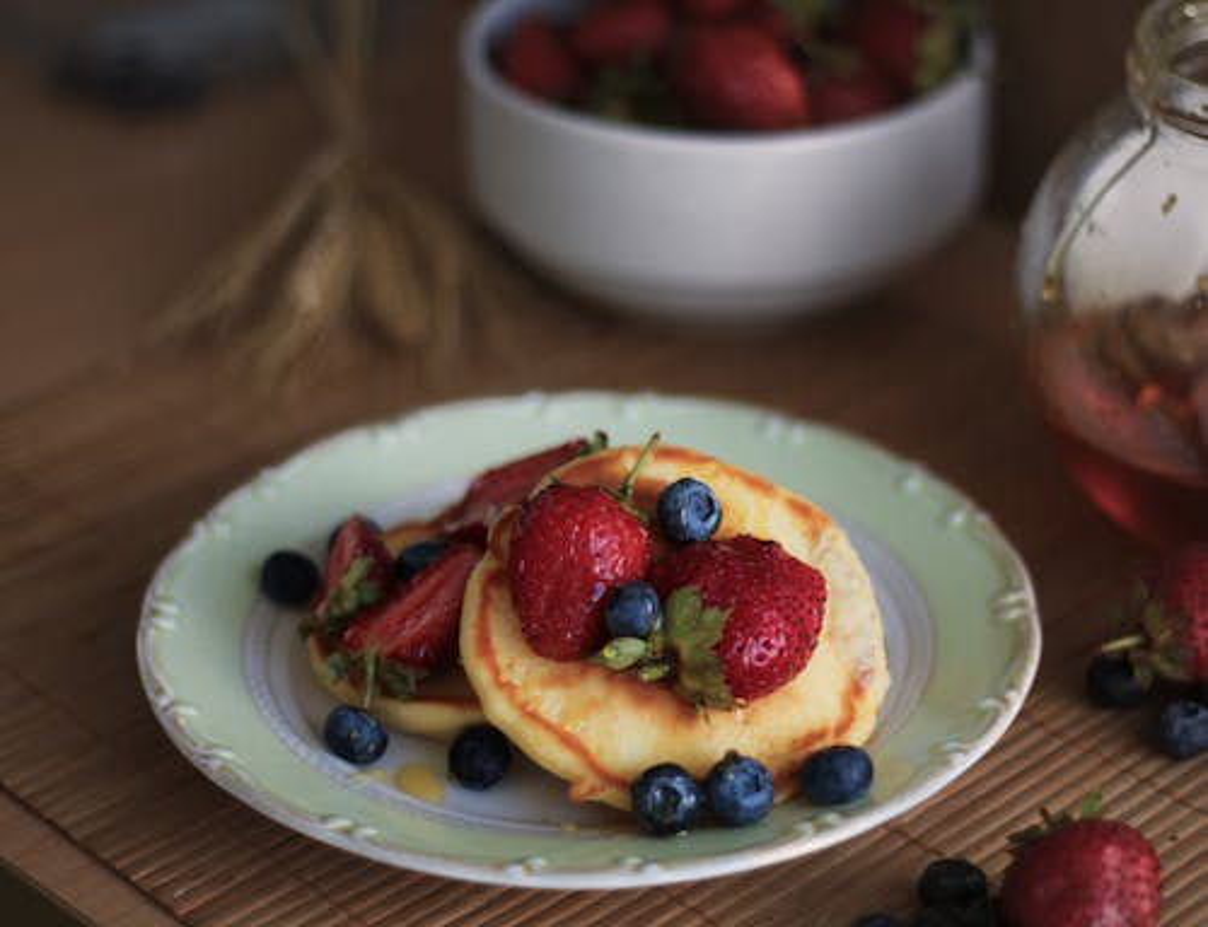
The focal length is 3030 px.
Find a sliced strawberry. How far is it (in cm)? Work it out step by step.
Pixel: (510, 481)
Edge pixels: (440, 522), (602, 435)
Span in pixels = √((602 - 440)² + (522 - 435)²) = 184 px
True span ≈ 4.4 cm
Distance from the camera = focal length × true span / span in pixels = 3030 × 4.4 / 184 = 72.5 cm
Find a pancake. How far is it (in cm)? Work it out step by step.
Pixel: (655, 718)
Edge pixels: (472, 684), (878, 621)
Span in pixels = √((878 - 472)² + (684 - 621)²) = 411 px
True span ≈ 8.9 cm
Distance from the camera = focal length × true span / span in pixels = 3030 × 8.9 / 411 = 65.6 cm
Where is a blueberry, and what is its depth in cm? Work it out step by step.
Pixel: (837, 776)
Edge pixels: (803, 785), (870, 764)
Span in pixels = √((870 - 803)² + (785 - 764)²) = 70 px
True span ≈ 1.5 cm
Distance from the camera = focal length × true span / span in pixels = 3030 × 1.5 / 70 = 64.9 cm
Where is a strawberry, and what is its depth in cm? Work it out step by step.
Pixel: (738, 616)
Edge pixels: (730, 706), (740, 537)
Span in pixels = √((740 - 730)² + (706 - 537)²) = 169 px
True span ≈ 3.6 cm
Distance from the camera = focal length × true span / span in pixels = 3030 × 3.6 / 169 = 64.5 cm
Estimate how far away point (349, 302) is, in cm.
92.7
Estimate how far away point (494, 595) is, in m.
0.667
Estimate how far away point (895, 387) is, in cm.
87.9
